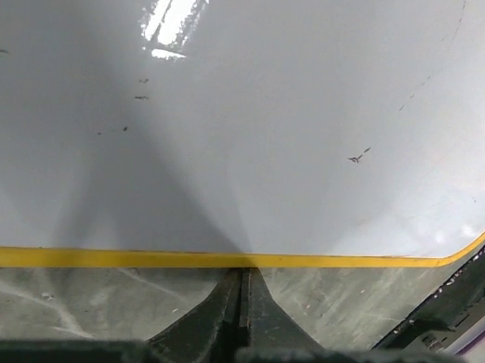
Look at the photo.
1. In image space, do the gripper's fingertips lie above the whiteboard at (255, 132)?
No.
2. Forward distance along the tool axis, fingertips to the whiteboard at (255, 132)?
Approx. 7 mm.
